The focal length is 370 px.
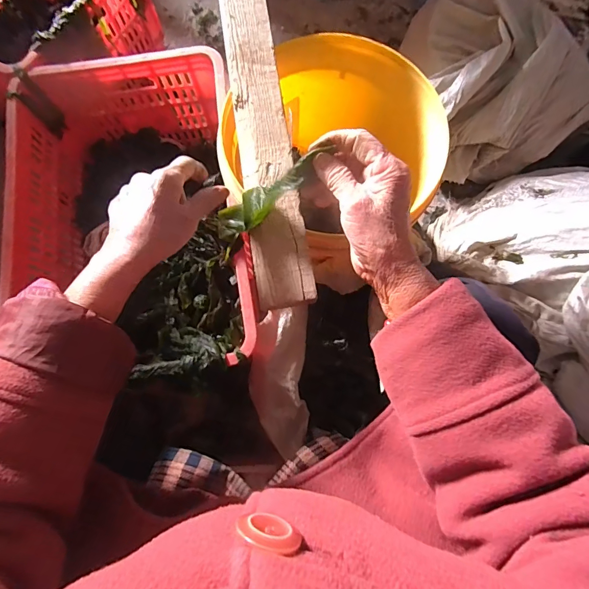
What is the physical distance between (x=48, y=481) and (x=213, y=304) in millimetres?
352

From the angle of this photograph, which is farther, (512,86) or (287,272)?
(512,86)

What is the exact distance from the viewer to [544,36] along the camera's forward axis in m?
0.730

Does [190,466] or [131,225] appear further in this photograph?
[190,466]

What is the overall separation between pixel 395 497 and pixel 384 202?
262 millimetres

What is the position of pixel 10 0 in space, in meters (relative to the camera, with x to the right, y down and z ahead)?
(-0.795, -0.826, 0.972)

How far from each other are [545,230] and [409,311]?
58.6cm

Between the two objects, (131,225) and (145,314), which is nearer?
(131,225)

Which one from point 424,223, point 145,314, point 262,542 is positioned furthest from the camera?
point 424,223

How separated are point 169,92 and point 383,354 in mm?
645

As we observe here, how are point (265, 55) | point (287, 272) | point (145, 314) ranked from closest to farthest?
point (287, 272), point (265, 55), point (145, 314)

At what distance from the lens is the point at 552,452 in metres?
0.267

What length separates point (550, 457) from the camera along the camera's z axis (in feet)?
0.868

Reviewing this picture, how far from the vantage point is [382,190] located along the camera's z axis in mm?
290

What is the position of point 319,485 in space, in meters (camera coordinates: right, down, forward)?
(0.022, 0.168, 0.350)

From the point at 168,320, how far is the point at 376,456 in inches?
15.42

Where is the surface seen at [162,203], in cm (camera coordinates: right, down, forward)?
(-11.9, -8.3, 32.9)

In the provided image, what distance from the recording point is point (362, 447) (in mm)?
386

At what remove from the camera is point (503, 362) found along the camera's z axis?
11.17 inches

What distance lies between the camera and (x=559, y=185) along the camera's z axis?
2.407 feet

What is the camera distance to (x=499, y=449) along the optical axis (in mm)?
270

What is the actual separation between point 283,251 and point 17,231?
1.422 feet

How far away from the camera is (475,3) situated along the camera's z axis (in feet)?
2.500
